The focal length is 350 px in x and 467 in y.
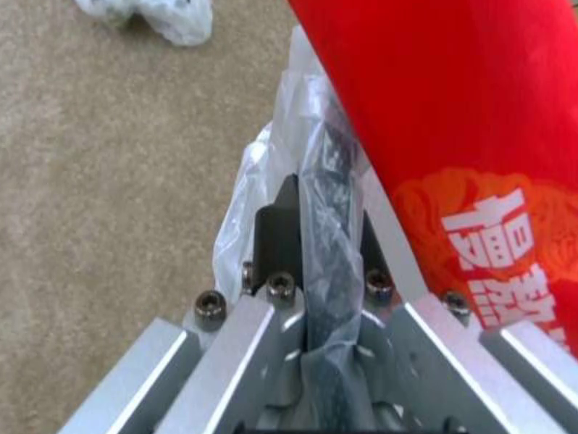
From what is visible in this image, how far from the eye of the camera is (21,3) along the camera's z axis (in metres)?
0.384

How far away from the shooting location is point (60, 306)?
31.2cm

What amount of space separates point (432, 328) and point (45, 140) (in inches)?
15.65

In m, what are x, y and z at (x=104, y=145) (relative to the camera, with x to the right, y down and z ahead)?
(-0.195, -0.057, 0.361)

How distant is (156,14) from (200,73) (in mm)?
67

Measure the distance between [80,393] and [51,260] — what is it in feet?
0.320

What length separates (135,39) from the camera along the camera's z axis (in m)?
0.402

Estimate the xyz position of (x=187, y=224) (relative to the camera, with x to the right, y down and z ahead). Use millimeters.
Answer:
(-105, 6, 358)

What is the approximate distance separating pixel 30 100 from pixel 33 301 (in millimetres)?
164

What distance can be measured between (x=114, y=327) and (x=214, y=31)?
28.2 centimetres

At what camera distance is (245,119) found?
15.96 inches

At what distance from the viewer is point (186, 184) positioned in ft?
1.212

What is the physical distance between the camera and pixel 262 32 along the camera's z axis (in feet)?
1.463

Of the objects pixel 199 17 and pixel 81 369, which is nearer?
pixel 81 369

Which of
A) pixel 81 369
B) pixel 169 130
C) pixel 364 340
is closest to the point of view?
pixel 364 340

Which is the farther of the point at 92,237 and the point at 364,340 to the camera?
the point at 92,237

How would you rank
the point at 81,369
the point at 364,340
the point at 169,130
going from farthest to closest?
the point at 169,130, the point at 81,369, the point at 364,340

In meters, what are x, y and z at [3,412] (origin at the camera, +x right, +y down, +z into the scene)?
(-0.239, 0.123, 0.283)

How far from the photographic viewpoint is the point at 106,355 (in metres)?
0.310

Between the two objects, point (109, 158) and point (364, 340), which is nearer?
point (364, 340)

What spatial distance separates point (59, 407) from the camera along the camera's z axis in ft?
0.957

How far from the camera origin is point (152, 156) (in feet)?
1.210

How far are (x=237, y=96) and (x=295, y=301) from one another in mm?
342
